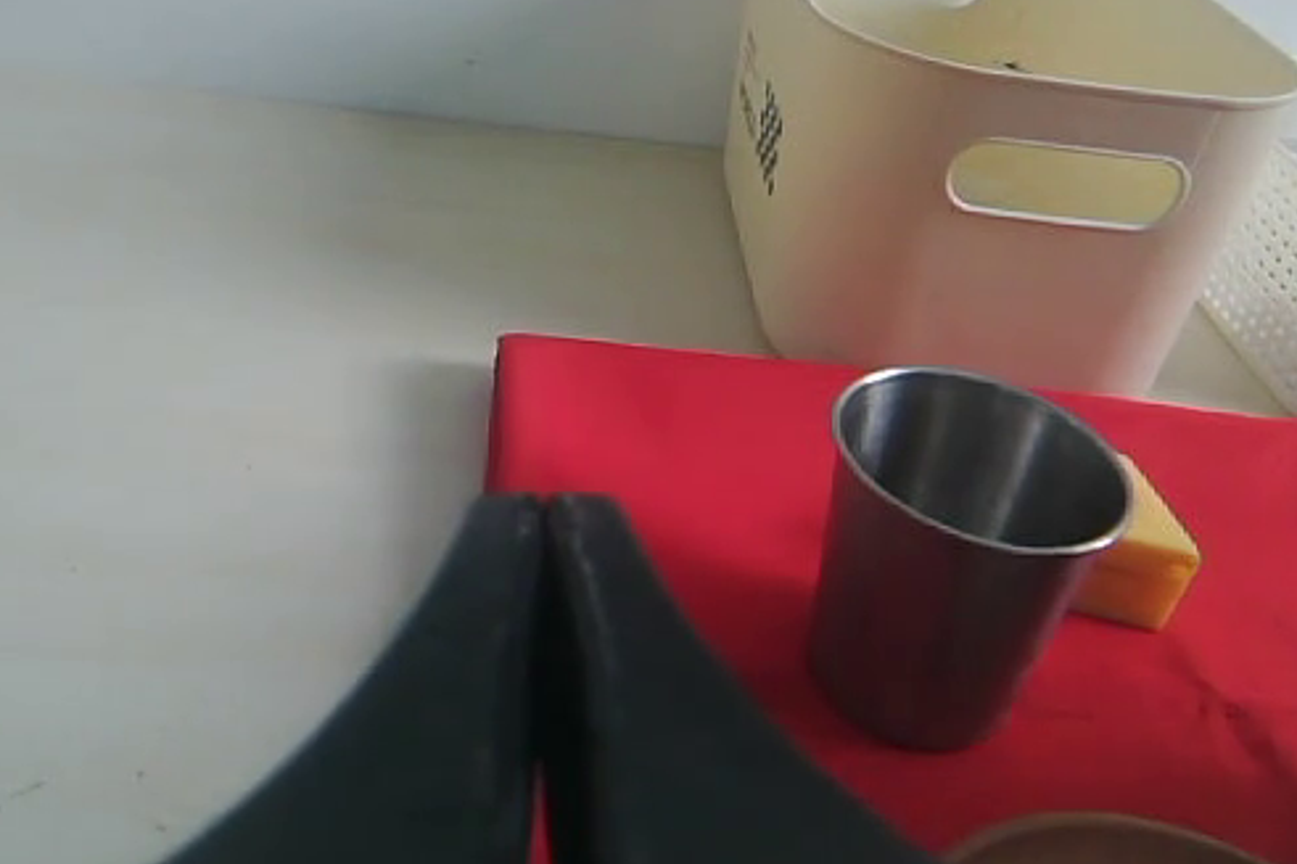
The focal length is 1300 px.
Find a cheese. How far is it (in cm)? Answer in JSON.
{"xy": [1142, 558], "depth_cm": 38.6}
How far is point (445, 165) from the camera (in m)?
0.66
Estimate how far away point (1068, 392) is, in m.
0.50
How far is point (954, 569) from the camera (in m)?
0.31
